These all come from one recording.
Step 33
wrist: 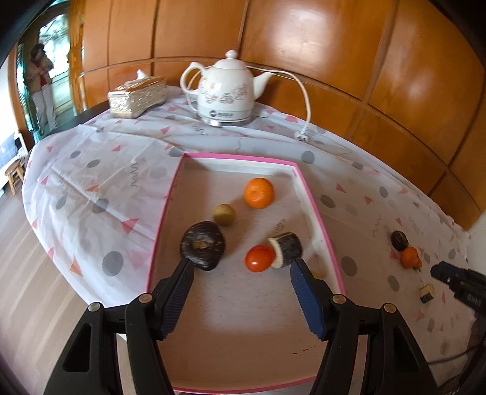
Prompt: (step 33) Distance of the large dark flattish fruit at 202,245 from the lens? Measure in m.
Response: 0.177 m

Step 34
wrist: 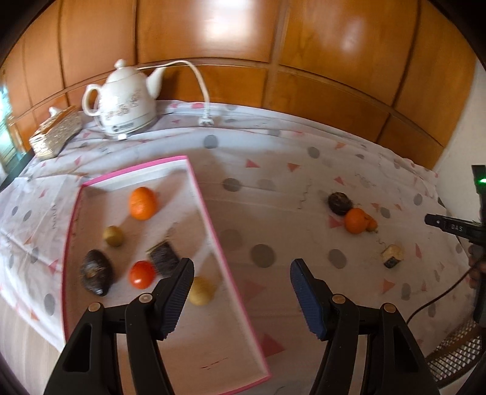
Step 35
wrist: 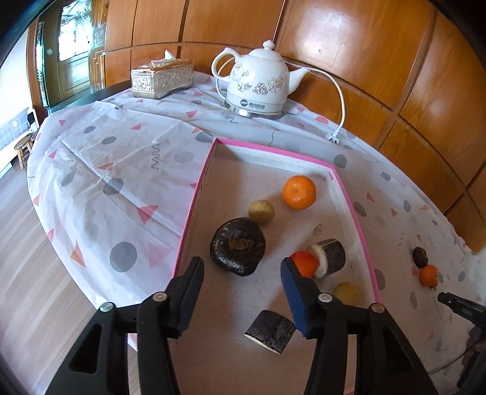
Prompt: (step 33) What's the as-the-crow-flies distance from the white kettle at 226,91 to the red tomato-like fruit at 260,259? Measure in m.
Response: 0.369 m

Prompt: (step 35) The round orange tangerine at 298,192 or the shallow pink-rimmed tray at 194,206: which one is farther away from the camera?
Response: the round orange tangerine

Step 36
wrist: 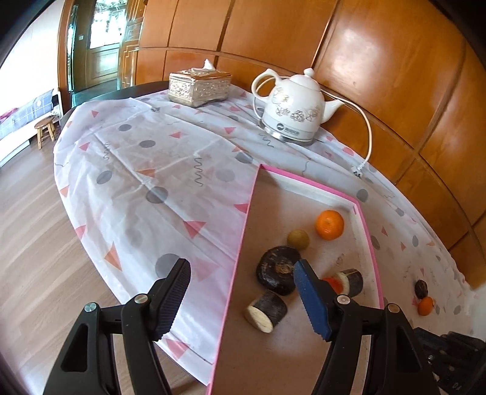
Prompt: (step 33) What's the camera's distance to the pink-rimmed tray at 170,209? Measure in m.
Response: 0.215 m

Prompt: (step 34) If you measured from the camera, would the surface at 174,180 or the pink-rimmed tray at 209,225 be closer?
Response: the pink-rimmed tray at 209,225

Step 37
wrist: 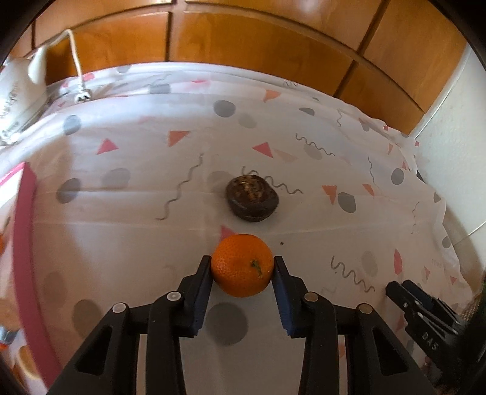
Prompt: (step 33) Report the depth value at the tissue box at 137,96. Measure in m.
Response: 0.392 m

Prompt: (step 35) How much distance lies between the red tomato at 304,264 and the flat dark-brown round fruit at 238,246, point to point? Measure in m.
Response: 0.060 m

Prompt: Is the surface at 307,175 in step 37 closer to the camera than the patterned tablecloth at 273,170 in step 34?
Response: yes

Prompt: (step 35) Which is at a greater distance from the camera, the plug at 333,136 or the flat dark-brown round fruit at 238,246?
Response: the plug

